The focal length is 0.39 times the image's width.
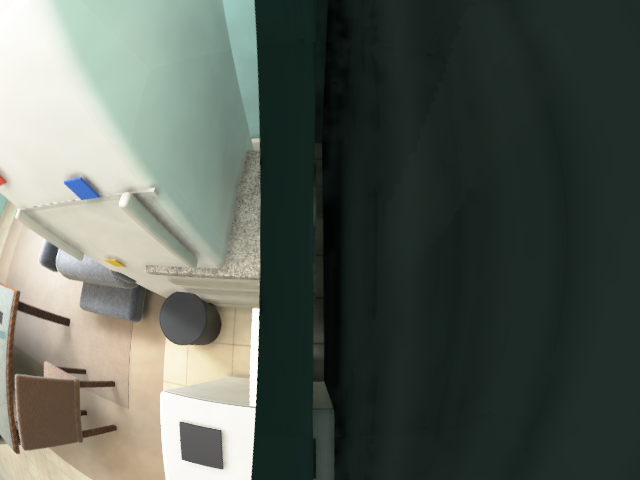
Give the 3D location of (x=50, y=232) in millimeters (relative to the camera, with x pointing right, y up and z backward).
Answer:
(-1084, 30, -591)

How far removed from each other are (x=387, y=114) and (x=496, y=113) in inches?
6.06

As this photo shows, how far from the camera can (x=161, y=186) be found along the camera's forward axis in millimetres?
493

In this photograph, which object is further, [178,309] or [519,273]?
[178,309]

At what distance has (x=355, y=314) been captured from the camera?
0.384m

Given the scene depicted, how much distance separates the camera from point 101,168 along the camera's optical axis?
14.79 inches

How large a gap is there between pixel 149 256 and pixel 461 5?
1.081 metres

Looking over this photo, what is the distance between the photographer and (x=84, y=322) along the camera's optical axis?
1486 mm

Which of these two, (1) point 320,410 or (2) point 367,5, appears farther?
(1) point 320,410

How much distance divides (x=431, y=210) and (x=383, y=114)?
0.136 m

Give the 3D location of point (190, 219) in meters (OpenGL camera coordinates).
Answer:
(-0.369, 0.058, -0.650)

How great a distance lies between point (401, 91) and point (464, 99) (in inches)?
3.66

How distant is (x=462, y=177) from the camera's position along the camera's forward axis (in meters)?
0.098

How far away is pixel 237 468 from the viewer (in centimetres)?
57.5

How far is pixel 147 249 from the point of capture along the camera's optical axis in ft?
2.529

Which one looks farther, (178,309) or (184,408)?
(178,309)

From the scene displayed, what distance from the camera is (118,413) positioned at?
1203 millimetres

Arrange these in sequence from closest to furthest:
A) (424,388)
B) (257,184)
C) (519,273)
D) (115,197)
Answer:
(519,273) < (424,388) < (115,197) < (257,184)

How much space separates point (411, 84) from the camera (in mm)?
143

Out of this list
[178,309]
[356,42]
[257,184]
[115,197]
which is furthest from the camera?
[178,309]

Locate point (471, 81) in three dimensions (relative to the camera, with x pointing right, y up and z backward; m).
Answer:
(0.064, 0.067, -0.078)

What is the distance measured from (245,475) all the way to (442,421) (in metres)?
0.911

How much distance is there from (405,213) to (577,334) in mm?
145
